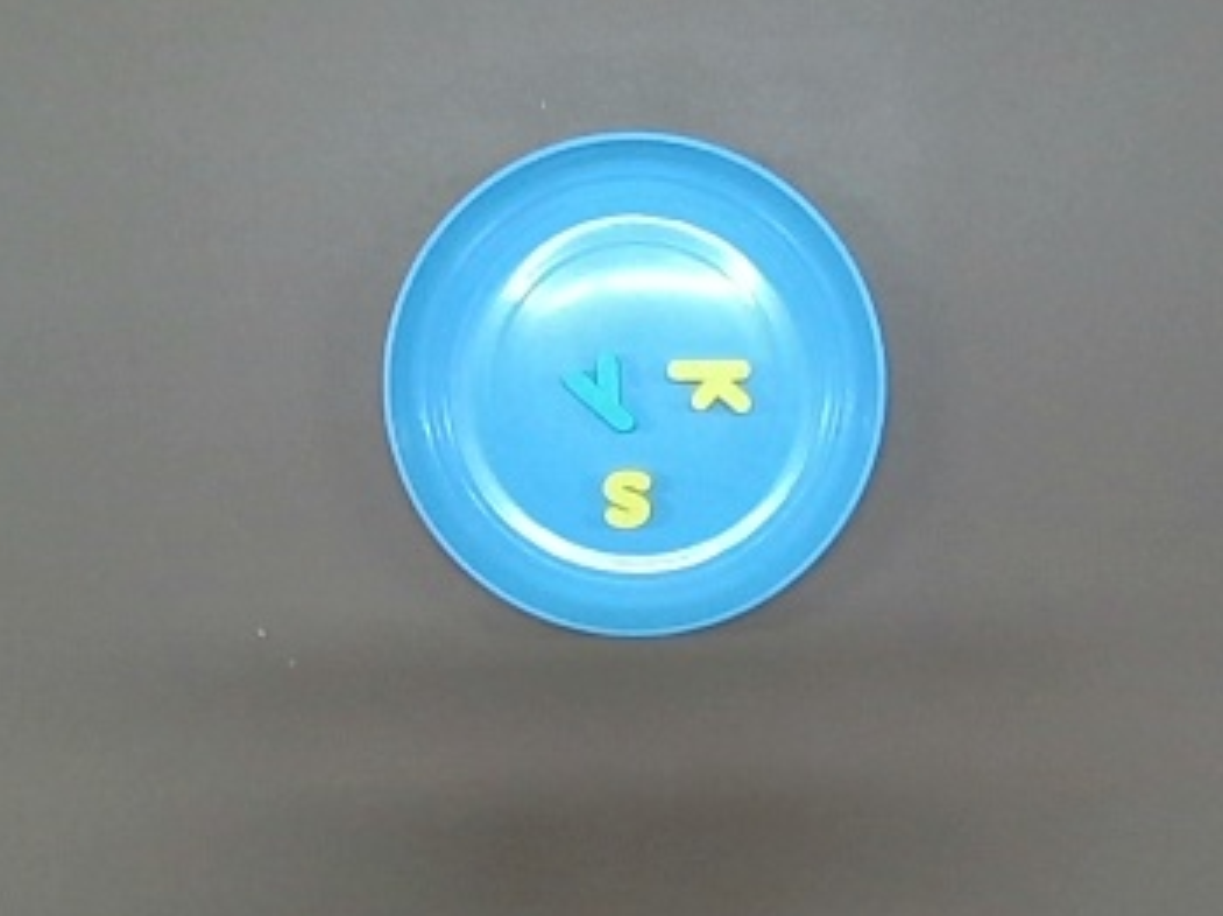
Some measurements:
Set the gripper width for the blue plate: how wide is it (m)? 0.198 m
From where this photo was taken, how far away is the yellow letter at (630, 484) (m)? 0.551 m
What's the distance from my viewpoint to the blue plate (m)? 0.547 m
